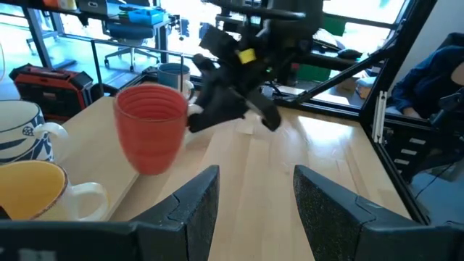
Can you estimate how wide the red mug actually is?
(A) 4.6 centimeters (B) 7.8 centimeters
B
